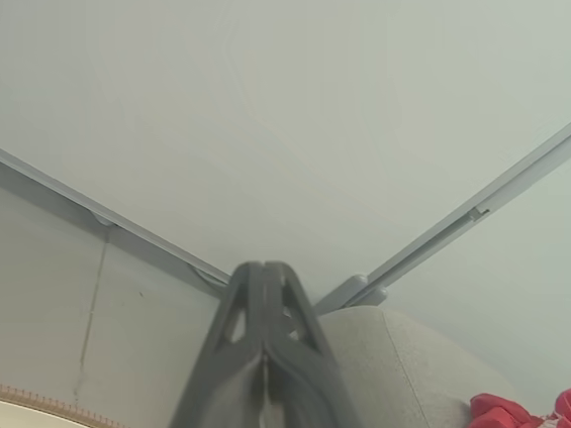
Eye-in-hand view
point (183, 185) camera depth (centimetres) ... 80.9
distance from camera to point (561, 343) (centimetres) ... 127.8
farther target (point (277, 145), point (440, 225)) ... point (440, 225)
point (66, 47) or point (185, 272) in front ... point (66, 47)
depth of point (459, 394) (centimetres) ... 60.8
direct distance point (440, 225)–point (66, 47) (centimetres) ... 71.0
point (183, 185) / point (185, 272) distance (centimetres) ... 25.4
